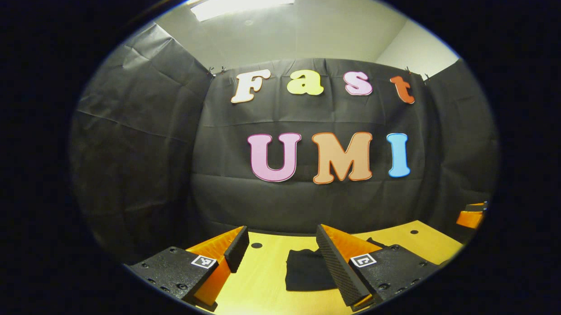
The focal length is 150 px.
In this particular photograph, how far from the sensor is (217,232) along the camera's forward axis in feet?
2.491

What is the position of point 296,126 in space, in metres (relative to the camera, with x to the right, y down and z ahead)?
(0.087, -0.192, 0.759)

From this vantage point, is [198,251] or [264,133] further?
[264,133]

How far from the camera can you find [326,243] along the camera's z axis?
97 millimetres

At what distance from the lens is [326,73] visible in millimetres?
771

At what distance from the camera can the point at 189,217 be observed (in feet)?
2.378

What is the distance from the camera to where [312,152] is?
717 millimetres

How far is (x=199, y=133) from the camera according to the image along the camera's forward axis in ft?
2.959

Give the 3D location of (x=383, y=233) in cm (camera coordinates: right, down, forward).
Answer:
(52.8, 44.4, 49.3)

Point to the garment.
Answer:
[307,274]

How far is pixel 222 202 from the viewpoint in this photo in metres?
0.770

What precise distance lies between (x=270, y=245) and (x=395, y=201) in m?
0.705

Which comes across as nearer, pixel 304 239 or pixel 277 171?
pixel 304 239

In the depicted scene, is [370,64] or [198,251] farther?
[370,64]

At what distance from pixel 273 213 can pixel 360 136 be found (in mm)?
658

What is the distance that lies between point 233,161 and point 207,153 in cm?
21.1

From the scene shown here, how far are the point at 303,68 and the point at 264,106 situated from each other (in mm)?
436

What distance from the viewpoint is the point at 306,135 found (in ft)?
2.424
